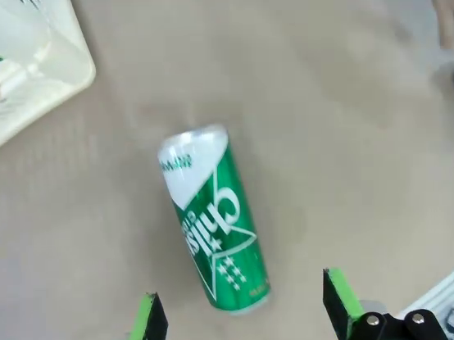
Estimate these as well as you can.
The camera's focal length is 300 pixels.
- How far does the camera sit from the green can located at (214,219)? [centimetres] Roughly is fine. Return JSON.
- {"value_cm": 20}
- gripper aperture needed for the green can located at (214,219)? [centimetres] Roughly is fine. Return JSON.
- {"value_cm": 5}
